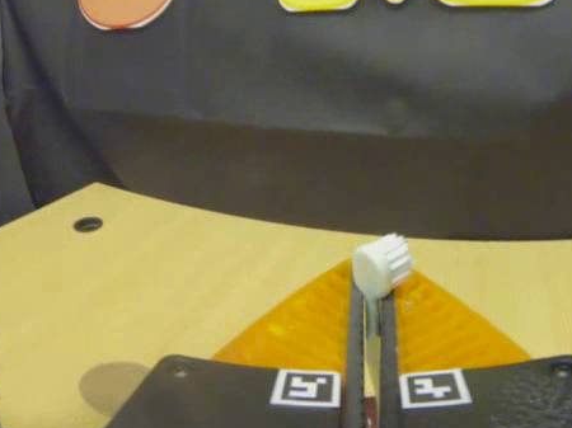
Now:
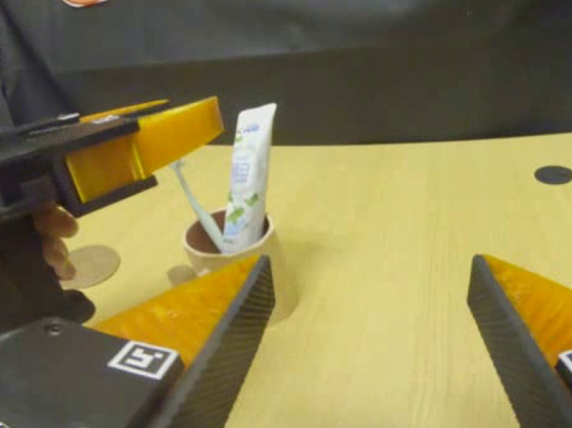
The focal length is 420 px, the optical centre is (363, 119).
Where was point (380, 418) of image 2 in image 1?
out of view
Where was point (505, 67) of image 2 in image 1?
out of view
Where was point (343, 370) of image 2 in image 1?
out of view
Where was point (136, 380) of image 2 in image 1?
on the gripper
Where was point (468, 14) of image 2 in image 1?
out of view
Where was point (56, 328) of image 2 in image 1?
on the gripper
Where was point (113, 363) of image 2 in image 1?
on the gripper
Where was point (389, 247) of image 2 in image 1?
hidden
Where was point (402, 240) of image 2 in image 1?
hidden
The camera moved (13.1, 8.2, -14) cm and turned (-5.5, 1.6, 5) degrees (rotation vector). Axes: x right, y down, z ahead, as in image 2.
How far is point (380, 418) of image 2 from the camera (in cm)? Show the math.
Match in image 1: out of view, so can't triangulate
Estimated depth ≈ 20.4 cm
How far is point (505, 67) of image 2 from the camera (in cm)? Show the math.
Match in image 1: out of view, so can't triangulate
Estimated depth ≈ 59.4 cm
